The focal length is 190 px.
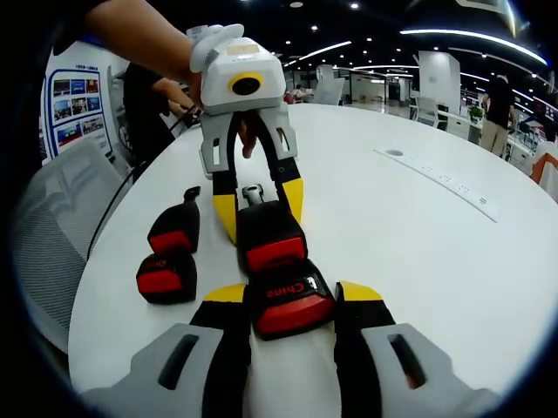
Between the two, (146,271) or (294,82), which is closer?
(146,271)

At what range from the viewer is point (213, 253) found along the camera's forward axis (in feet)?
0.543

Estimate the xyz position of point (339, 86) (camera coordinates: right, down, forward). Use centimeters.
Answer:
(45.3, -97.1, 122.9)

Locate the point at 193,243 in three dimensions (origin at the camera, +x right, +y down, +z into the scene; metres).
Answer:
(-0.089, 0.037, 0.163)

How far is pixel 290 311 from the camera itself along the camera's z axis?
0.297 ft

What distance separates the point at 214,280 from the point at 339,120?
28.26 inches

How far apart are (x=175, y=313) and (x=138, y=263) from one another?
95 millimetres

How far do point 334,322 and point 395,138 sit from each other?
523mm

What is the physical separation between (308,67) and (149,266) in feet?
22.427

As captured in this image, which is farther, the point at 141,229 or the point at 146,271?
the point at 141,229

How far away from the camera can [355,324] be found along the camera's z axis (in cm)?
6.3

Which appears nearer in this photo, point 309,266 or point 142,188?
point 309,266

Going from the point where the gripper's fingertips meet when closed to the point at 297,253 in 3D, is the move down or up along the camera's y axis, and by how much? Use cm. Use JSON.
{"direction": "up", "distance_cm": 2.6}

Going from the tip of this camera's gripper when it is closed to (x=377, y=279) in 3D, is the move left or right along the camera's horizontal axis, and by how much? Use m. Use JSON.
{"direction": "right", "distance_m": 0.070}

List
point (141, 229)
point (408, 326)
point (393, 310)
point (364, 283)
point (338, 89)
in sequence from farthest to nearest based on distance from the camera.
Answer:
point (338, 89) → point (141, 229) → point (364, 283) → point (393, 310) → point (408, 326)

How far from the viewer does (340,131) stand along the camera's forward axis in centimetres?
51.5

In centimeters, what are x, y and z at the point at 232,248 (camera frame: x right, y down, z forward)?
(-5.0, 4.2, 17.0)

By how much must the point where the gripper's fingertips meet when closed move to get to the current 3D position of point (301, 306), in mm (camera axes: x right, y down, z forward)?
(6, -5, -34)

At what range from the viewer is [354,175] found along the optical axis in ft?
0.886

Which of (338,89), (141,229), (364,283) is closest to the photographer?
(364,283)

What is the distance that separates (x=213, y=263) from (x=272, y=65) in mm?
173

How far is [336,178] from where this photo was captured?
0.267m

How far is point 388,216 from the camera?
0.183 metres

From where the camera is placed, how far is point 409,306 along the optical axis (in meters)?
0.096

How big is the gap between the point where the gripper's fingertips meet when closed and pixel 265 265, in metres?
0.026

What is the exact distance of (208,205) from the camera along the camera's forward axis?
242 mm

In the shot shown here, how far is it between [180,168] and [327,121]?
0.557 metres
